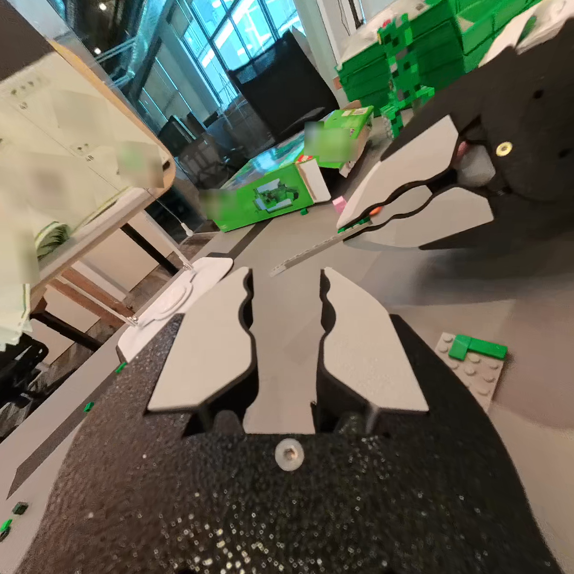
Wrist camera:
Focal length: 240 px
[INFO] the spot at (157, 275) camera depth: 322.9 cm
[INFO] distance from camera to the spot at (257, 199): 45.0 cm
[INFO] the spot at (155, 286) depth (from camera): 291.4 cm
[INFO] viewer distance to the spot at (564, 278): 14.6 cm
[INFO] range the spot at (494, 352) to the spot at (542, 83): 13.4 cm
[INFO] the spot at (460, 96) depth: 13.1 cm
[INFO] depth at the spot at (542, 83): 11.3 cm
